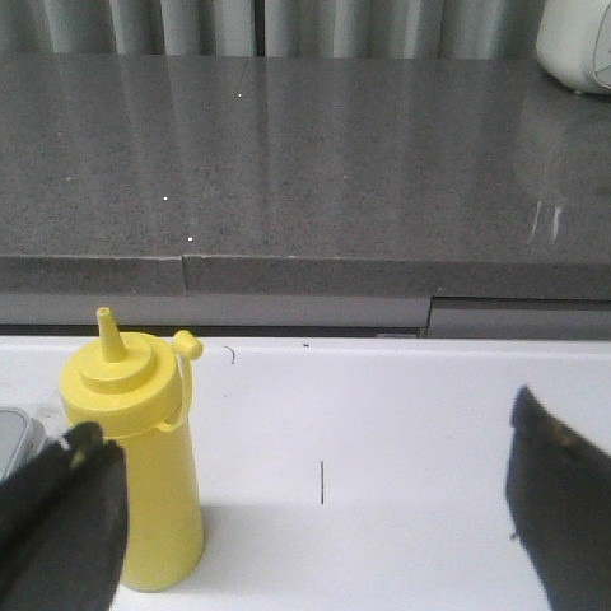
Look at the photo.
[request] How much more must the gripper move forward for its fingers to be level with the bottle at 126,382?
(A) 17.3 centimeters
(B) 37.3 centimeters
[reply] (A)
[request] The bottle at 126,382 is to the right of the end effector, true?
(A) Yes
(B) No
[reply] (B)
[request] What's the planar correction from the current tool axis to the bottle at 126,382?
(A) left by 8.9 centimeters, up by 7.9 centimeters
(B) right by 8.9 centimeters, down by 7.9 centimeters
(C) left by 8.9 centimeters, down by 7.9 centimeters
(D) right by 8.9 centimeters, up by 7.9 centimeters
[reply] (C)
